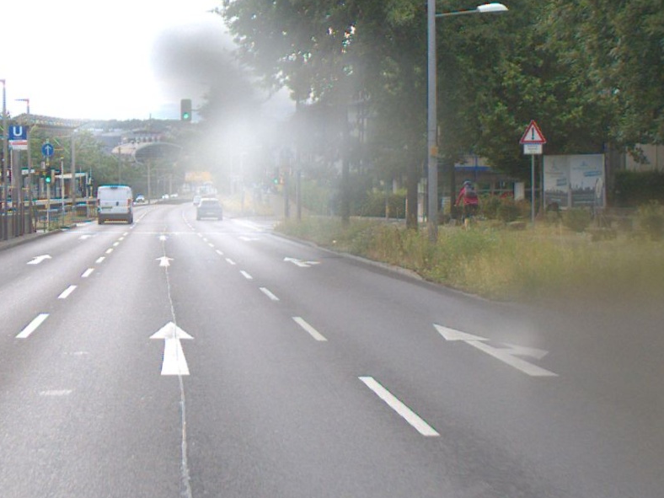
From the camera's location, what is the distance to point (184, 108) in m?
66.0

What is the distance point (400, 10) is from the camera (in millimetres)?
30896

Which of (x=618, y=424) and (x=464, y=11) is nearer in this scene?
(x=618, y=424)

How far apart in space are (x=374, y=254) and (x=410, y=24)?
17.7 feet

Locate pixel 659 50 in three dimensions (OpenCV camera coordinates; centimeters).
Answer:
(361, -210, 1542)

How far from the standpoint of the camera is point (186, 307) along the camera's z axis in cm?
1880

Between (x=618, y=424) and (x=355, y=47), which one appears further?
(x=355, y=47)

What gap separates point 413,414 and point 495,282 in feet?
43.1

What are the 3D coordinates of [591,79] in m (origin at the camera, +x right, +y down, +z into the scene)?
(3.20, -2.01, 17.21)

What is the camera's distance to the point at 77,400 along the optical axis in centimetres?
1016

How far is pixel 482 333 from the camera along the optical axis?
15.9 m

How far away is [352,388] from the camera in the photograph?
1108 centimetres

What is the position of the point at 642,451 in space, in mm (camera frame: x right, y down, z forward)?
(1903, 1183, 8685)

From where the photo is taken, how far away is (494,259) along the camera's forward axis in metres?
26.4

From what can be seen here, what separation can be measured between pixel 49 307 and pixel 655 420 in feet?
34.4

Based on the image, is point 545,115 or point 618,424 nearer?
point 618,424

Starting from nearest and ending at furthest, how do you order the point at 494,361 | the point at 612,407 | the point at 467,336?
the point at 612,407 < the point at 494,361 < the point at 467,336

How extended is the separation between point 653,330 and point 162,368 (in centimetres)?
570

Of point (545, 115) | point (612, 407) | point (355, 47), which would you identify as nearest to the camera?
point (612, 407)

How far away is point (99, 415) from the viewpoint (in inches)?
369

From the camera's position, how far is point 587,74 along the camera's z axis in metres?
17.1

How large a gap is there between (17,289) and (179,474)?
1496 cm

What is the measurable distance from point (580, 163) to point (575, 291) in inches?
1397
